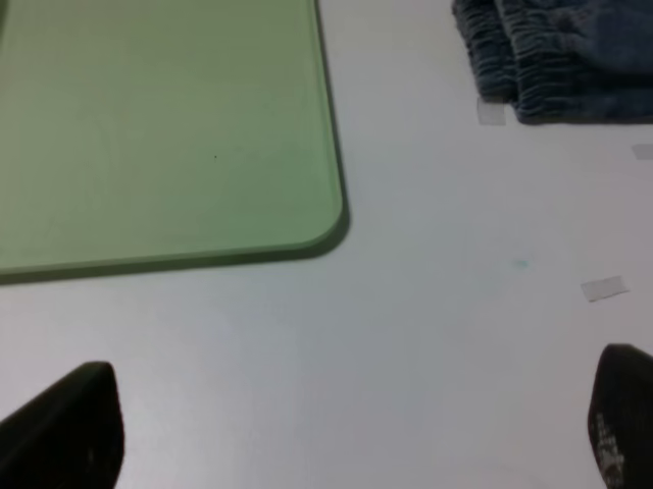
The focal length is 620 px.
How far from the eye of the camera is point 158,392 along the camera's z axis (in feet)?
1.16

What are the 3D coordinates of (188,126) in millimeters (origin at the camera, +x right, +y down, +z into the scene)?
(-100, -85, 456)

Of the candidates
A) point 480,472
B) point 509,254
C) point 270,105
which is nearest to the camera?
point 480,472

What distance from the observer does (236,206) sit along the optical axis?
0.42 m

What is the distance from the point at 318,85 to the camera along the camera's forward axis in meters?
0.48

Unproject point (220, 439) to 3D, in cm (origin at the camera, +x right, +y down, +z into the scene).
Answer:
(-5.7, 10.8, 34.1)

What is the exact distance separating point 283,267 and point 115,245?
0.357 ft

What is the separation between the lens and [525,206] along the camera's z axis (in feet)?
1.39

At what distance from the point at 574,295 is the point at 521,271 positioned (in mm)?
34

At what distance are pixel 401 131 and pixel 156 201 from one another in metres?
0.18

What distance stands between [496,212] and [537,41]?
0.409 ft

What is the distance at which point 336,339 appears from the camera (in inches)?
14.65

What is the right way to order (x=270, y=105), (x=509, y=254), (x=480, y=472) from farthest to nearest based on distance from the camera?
(x=270, y=105) → (x=509, y=254) → (x=480, y=472)

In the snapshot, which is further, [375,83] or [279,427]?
[375,83]

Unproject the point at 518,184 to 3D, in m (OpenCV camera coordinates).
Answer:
(0.135, -0.040, 0.434)

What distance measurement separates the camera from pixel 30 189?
42.5 centimetres

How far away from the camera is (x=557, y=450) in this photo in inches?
13.37

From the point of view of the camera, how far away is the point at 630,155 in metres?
0.45

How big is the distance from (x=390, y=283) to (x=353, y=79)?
0.593ft

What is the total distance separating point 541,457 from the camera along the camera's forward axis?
0.34 metres

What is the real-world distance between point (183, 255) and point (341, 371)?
124 mm

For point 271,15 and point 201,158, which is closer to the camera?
point 201,158

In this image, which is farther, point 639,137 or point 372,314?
point 639,137
